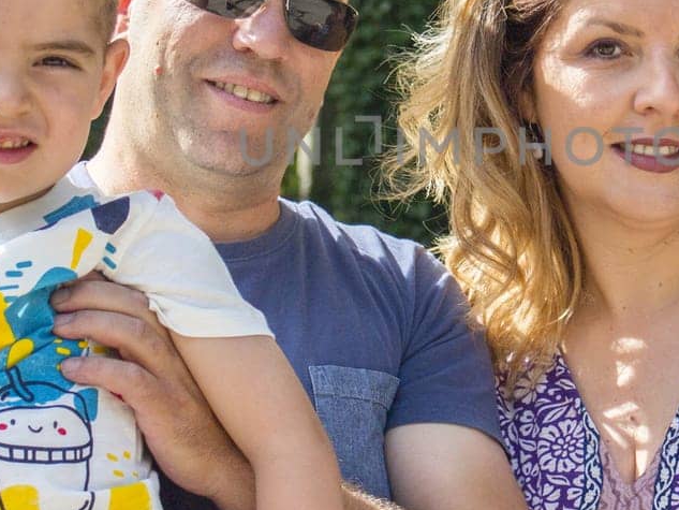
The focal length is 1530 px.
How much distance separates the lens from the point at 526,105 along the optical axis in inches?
115

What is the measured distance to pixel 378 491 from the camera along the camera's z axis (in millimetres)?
2473

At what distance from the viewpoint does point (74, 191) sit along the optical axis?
2.11 m

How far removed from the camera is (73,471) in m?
1.99

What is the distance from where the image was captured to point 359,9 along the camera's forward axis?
910cm

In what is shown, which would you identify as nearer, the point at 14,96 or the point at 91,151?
the point at 14,96

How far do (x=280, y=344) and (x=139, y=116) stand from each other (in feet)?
1.55

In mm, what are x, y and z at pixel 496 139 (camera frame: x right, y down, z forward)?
(303, -224, 2939)

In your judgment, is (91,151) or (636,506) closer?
(636,506)

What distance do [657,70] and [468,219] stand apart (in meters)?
0.56

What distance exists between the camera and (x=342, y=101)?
9120mm

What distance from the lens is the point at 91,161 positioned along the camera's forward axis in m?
2.77

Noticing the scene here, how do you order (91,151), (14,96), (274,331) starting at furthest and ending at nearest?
(91,151) → (274,331) → (14,96)

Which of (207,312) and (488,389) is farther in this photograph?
(488,389)

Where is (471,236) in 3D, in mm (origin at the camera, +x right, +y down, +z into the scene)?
(259, -36, 2991)

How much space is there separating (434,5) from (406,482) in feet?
23.0

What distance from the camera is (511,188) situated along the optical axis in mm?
2897

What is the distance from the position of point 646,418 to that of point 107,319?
1.05 metres

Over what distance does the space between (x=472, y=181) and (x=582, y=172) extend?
30cm

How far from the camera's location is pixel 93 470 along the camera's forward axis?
2012 millimetres

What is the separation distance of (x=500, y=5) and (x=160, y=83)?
2.27 ft

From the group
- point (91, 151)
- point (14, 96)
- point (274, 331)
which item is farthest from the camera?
point (91, 151)

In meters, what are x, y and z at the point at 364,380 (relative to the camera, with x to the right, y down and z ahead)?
(0.04, 0.20, 2.49)
